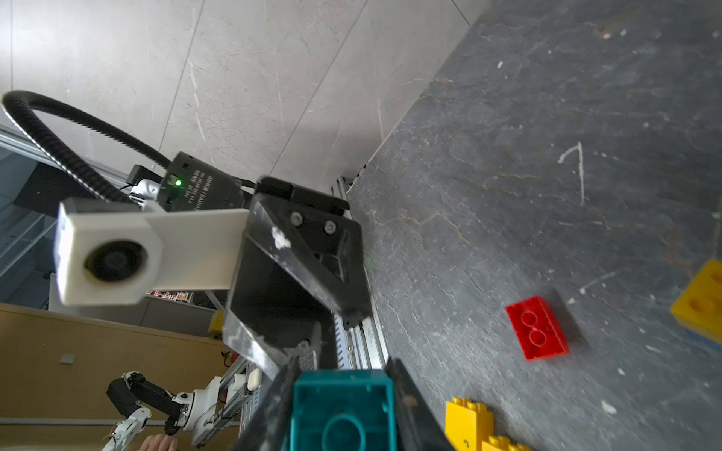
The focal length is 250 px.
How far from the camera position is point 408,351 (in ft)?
1.157

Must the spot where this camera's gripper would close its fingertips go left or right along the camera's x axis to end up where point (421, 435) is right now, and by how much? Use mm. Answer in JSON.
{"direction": "right", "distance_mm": 16}

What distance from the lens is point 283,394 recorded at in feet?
0.245

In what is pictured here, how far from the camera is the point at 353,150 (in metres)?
0.699

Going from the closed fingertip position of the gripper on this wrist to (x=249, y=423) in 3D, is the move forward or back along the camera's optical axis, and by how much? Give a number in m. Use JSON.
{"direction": "back", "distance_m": 0.030}

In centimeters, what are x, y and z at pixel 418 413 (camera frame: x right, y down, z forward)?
(1.8, 4.4, 6.4)

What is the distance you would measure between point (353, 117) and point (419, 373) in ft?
1.785

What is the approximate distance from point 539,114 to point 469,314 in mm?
251

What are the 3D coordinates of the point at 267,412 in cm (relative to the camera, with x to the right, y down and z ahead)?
(-2.2, 4.7, 6.8)

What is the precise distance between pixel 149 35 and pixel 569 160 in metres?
0.702

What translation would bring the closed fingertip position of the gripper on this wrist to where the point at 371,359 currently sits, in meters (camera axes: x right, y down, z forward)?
(0.038, 0.149, 0.309)

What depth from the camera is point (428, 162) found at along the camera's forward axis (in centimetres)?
45.8

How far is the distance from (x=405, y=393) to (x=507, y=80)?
452 millimetres

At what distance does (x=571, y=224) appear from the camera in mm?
252

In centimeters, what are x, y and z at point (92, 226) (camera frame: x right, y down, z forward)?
(-10.9, 0.0, 10.8)

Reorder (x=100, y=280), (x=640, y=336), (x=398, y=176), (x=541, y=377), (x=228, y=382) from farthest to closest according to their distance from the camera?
(x=228, y=382), (x=398, y=176), (x=541, y=377), (x=640, y=336), (x=100, y=280)

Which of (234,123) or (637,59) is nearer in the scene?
(637,59)

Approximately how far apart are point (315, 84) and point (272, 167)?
0.754ft

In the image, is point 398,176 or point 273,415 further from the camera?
point 398,176

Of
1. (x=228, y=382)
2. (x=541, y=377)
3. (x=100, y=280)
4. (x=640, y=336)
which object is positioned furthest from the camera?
(x=228, y=382)

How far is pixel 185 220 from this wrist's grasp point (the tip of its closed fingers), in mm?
107

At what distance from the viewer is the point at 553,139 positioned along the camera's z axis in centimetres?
29.5

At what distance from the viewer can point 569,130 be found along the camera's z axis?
11.13 inches

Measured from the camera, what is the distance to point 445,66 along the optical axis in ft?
1.697

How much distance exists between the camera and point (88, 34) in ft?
1.512

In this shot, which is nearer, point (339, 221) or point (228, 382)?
point (339, 221)

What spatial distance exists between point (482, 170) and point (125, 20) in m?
0.664
